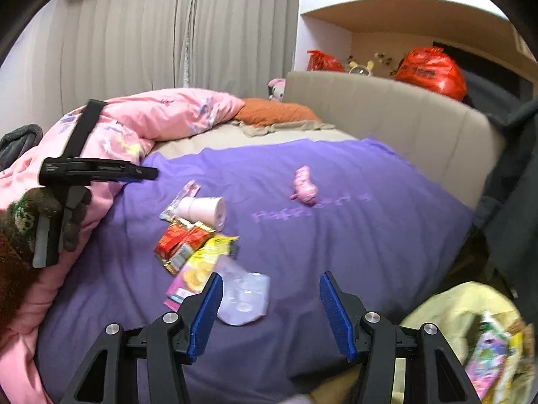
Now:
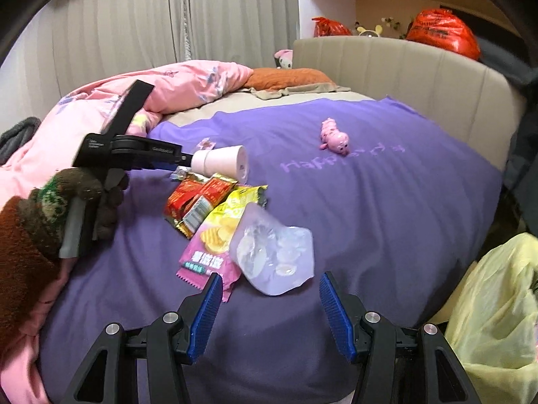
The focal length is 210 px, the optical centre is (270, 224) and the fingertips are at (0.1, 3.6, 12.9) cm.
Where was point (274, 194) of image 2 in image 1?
[244, 243]
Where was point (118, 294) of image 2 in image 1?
[117, 314]
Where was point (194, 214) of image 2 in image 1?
[179, 256]
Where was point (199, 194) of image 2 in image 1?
[183, 241]
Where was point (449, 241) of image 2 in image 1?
[391, 288]
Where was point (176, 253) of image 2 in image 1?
[164, 286]
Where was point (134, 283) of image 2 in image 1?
[130, 307]
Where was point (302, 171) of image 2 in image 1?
[270, 223]
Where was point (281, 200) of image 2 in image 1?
[248, 249]
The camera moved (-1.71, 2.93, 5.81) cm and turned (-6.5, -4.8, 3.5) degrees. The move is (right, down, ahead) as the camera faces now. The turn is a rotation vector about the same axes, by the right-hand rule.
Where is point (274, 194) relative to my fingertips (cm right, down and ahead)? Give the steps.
Match in image 1: (244, 243)
Lens distortion: small
With the camera's turn undone = (244, 243) rotated by (6.5, 4.8, -3.5) degrees = (262, 220)
Shift in y = 220 - 194 = 26 px
Pixels from centre = 220 - 224 = -4 px
Depth = (focal length * move down - pixels from centre * move ahead) / shift = (210 * 2.93 - (-4) * 5.81) / 26 = (615.3 - (-23.24)) / 26 = 638.54 / 26 = 24.6 cm
Right of the camera = (x - centre x) * depth / focal length = (274 - 270) * 24.6 / 210 = 0.5 cm
Down from the camera = (y - centre y) * depth / focal length = (194 - 224) * 24.6 / 210 = -3.5 cm
Offset = (right, down, depth) - fingertips = (0.5, -3.5, 24.6) - (0.1, 3.6, 12.9) = (0.4, -7.1, 11.7) cm
If I closed now, would that point be between the fingertips? no
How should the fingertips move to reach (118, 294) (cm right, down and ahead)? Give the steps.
Match in image 1: (117, 314)
Lens distortion: too large to triangulate
Estimated depth ~ 14.5 cm
Right of the camera ~ -13.8 cm
Down from the camera ~ 6.3 cm
Offset = (right, down, depth) - fingertips = (-13.8, 6.3, 14.5) - (0.1, 3.6, 12.9) = (-13.9, 2.7, 1.6) cm
If I closed now, would that point be between the fingertips? no
